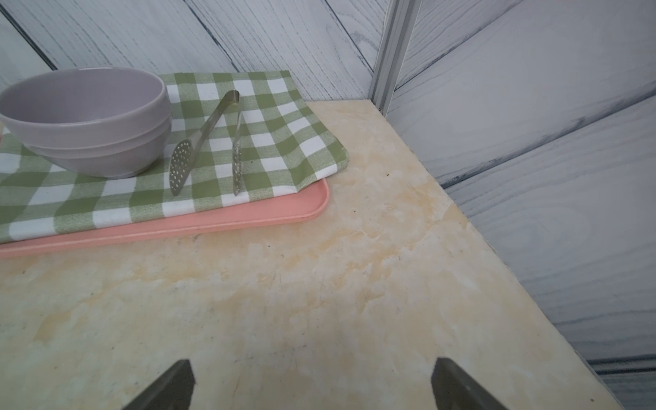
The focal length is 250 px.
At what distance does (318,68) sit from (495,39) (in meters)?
0.24

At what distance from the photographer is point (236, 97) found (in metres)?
0.33

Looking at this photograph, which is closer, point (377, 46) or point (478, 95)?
point (478, 95)

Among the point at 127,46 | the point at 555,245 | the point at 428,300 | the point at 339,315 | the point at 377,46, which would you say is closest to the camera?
the point at 339,315

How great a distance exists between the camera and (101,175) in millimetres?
202

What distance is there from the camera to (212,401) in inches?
5.17

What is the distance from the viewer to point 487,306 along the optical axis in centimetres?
20.4

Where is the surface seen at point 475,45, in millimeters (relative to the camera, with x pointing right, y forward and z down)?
(177, 319, -179)

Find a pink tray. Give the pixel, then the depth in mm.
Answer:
[234, 225], 200 mm

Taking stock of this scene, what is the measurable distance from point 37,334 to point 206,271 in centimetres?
10.1

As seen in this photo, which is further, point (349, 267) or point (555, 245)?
point (555, 245)

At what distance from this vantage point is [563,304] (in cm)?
26.6

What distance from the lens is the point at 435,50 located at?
1.192 feet

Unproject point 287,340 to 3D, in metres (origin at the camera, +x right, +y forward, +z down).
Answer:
(-0.028, 0.160, 0.086)

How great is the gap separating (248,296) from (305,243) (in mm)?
62

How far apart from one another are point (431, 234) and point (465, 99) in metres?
0.20

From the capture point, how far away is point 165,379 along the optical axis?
0.07 m

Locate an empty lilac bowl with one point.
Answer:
[82,119]

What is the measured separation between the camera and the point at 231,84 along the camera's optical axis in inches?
13.44

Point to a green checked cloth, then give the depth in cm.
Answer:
(291,142), 27.8 cm
